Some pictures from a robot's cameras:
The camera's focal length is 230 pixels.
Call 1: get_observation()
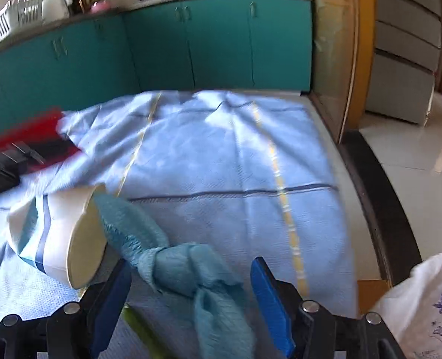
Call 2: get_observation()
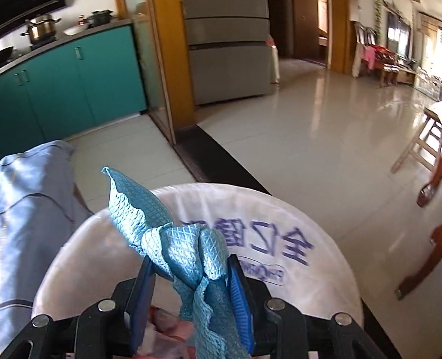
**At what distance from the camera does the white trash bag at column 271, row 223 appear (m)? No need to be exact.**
0.24m.

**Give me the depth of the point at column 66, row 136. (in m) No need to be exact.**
1.48m.

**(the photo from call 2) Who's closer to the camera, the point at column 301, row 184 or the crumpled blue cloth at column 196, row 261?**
The crumpled blue cloth at column 196, row 261.

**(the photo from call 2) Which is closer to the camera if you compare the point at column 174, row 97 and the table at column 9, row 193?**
The table at column 9, row 193.

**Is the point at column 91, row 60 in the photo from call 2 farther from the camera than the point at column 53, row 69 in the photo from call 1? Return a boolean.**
True

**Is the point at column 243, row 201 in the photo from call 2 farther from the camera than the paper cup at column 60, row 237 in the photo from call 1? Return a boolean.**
True

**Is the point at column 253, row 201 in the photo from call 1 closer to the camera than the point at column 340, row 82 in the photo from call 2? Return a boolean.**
True

